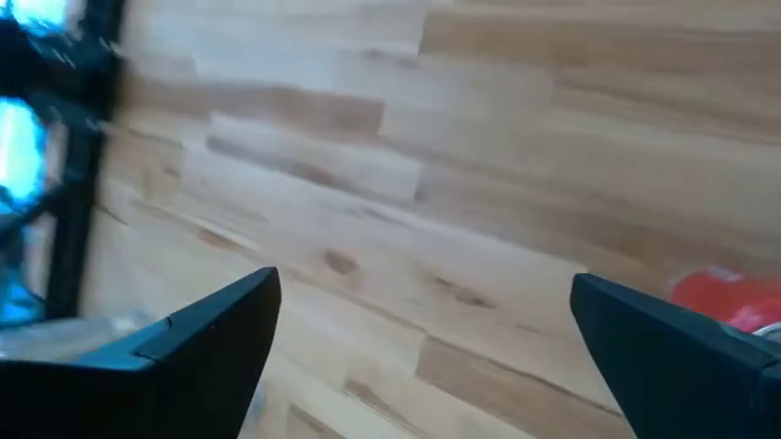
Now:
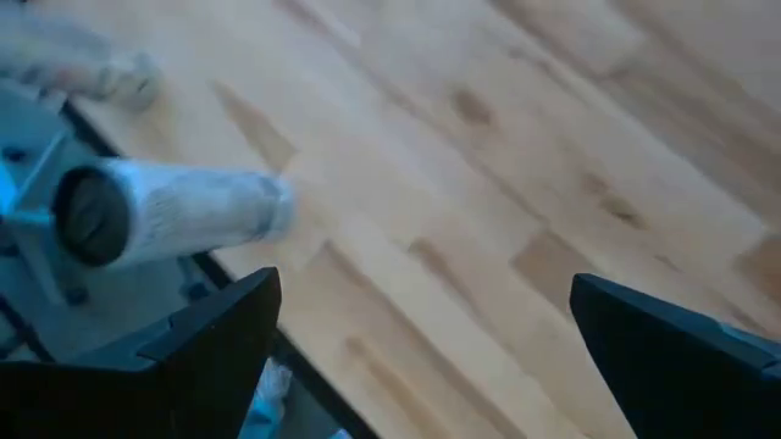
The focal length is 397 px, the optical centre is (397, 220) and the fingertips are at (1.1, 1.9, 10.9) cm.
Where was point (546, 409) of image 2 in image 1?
out of view
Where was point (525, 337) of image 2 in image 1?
[456, 437]
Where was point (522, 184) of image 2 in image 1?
[395, 306]
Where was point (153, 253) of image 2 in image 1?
out of view
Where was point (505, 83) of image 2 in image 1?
[353, 235]
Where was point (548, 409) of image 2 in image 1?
out of view
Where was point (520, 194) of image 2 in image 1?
[396, 314]
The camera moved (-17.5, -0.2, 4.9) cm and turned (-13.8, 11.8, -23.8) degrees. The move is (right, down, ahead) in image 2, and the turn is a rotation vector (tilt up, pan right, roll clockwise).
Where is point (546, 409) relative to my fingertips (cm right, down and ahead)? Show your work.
Match in image 1: out of view, so can't triangulate
Depth by eye: about 29.8 cm
Right of the camera = (x - centre x) * depth / focal length = (546 - 397) * 29.8 / 397 = 11.2 cm
Down from the camera = (y - centre y) * depth / focal length = (409 - 220) * 29.8 / 397 = 14.2 cm
From the fingertips = (right, down, depth) - fingertips = (11.2, 14.2, 29.8) - (1.1, 1.9, 10.9) = (10.1, 12.3, 18.9) cm
Between the fingers? no
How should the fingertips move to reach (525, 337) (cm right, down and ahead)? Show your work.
Match in image 1: (456, 437)
Lens distortion: small
Without the rotation = (456, 437) rotated by (13.8, -11.8, 23.8) degrees = (308, 318)
Disparity in x = 308 - 525 = -217 px
Pixels from centre = 308 - 397 = -89 px
Depth = (focal length * move right - pixels from centre * move ahead) / disparity = (397 * (-17.5) - (-89) * 4.9) / (-217) = (-6947.5 - (-436.1)) / (-217) = -6511.4 / (-217) = 30.0 cm
Right of the camera = (x - centre x) * depth / focal length = (525 - 397) * 30.0 / 397 = 9.7 cm
Down from the camera = (y - centre y) * depth / focal length = (337 - 220) * 30.0 / 397 = 8.8 cm
From the fingertips = (right, down, depth) - fingertips = (9.7, 8.8, 30.0) - (1.1, 1.9, 10.9) = (8.6, 6.9, 19.1) cm
Between the fingers? no
